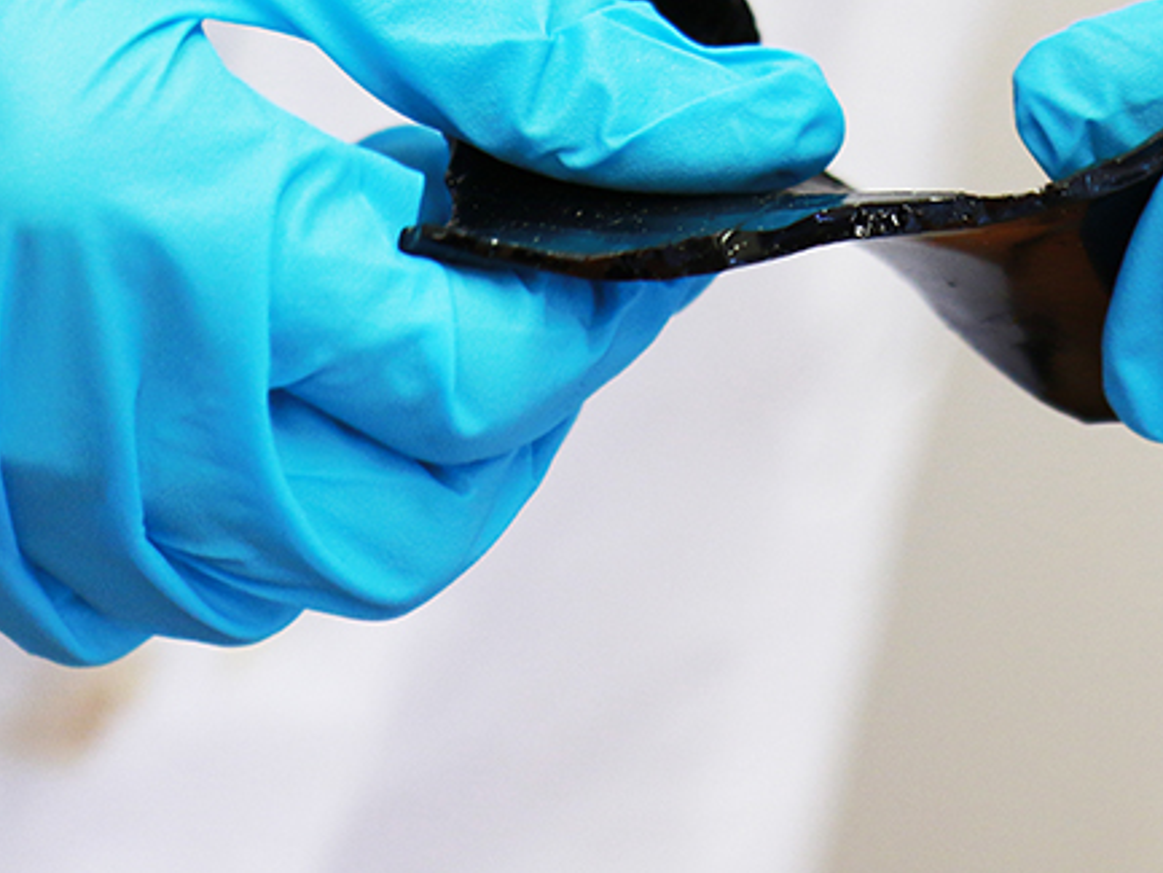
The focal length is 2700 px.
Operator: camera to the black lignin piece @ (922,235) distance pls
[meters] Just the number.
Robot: 0.313
